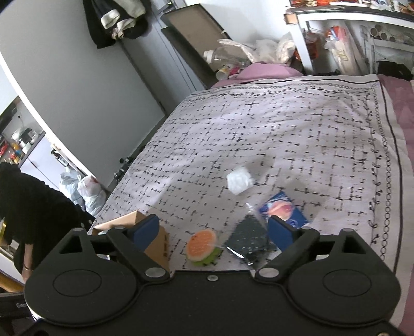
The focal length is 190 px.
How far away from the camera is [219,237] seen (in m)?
0.315

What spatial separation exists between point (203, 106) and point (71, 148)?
1.118 meters

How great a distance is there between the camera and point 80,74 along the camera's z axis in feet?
3.496

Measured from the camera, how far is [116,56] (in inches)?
50.40

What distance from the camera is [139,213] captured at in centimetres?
31.8

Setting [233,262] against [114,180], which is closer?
[233,262]

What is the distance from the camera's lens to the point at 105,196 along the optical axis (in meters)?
1.398

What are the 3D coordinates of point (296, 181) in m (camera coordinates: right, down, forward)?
(0.145, 0.019, 0.315)

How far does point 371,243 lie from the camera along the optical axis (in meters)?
0.192

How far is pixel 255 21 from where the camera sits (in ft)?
2.670

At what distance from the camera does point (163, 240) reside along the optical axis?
34.0 cm

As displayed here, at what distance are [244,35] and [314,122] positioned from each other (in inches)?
34.30

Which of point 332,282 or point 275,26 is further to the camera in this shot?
point 275,26

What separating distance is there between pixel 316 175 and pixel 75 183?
166.1cm

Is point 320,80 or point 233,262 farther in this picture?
point 320,80

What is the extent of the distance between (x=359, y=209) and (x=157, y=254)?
342 millimetres

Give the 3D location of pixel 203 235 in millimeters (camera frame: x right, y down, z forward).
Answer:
(-14, 104, 300)
